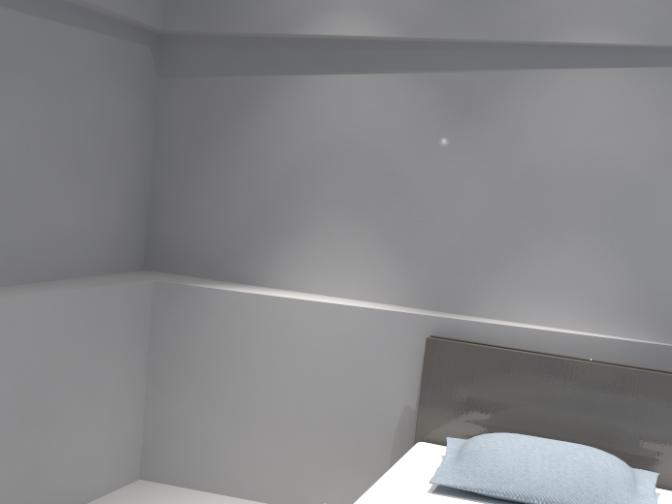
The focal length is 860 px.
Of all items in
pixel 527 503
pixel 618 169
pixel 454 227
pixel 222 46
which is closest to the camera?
pixel 527 503

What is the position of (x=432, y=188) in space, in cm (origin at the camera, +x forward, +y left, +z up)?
(357, -40, 26)

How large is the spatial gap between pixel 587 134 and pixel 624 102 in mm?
175

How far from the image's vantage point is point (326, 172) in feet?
12.2

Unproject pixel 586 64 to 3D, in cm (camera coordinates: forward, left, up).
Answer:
(333, -96, 72)

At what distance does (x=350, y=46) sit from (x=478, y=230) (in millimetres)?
951

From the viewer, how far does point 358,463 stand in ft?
11.7

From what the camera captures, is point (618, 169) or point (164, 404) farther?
point (164, 404)

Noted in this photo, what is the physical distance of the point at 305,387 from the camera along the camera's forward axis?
359 cm

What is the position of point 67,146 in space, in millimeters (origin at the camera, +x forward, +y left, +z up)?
(3453, 1080, 423)

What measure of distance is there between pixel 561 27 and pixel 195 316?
189cm

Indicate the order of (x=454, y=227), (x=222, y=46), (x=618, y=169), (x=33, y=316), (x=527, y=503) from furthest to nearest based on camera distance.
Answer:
(x=222, y=46) > (x=454, y=227) > (x=618, y=169) > (x=33, y=316) > (x=527, y=503)

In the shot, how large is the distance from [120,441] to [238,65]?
5.66 ft

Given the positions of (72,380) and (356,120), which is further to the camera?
(356,120)

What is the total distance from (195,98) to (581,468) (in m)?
2.32

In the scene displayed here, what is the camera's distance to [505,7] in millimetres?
3365

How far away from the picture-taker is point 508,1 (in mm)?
3359

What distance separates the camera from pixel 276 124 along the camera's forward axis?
150 inches

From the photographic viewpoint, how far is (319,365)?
3575 millimetres

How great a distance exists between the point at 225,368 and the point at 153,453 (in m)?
0.53

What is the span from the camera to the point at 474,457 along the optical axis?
284 cm

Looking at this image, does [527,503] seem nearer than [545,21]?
Yes

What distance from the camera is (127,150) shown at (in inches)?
151
